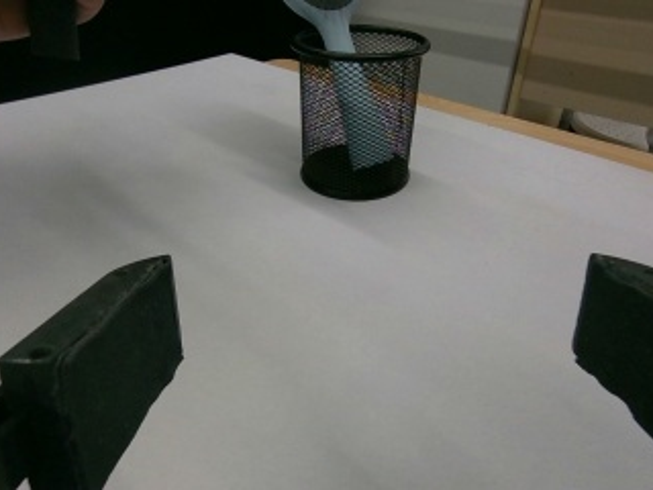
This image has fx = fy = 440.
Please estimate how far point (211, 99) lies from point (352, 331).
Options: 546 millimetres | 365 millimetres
365 millimetres
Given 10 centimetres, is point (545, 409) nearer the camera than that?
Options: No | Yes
No
